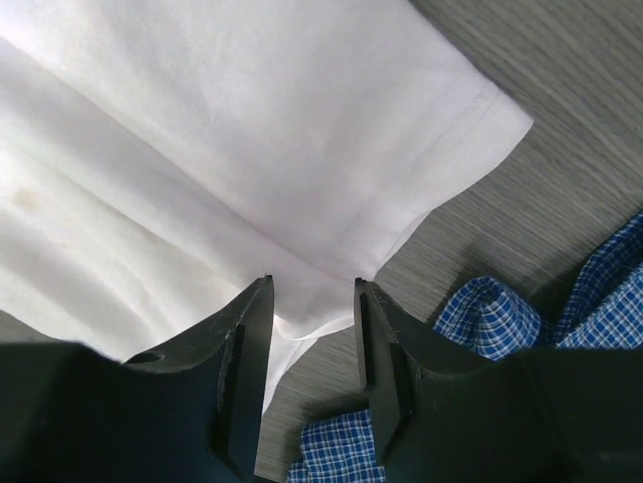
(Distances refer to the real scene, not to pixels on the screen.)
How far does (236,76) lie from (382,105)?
0.060 metres

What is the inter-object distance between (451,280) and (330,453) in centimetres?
12.1

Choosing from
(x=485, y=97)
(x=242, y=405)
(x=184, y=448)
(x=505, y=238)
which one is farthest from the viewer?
(x=505, y=238)

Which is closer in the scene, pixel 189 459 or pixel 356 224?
pixel 189 459

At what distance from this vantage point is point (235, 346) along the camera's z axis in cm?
8.6

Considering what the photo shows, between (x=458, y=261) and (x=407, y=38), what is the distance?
10.9cm

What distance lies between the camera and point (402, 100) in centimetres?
16.2

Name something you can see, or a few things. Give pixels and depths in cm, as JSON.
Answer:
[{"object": "blue-and-white checked cloth", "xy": [482, 317], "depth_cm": 18.1}]

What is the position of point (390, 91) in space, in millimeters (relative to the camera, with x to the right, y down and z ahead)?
(28, -61, 161)

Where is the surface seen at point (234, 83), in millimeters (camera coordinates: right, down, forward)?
(-35, -62, 155)

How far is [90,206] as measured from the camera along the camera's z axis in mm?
169

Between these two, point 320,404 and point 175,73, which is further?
point 320,404

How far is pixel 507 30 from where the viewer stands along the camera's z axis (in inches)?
6.17

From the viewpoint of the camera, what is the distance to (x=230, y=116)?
160mm

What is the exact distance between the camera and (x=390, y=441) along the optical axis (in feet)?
0.271

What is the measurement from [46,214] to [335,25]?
0.479 ft

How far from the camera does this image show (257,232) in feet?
0.586

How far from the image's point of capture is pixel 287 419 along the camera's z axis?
24.8 centimetres
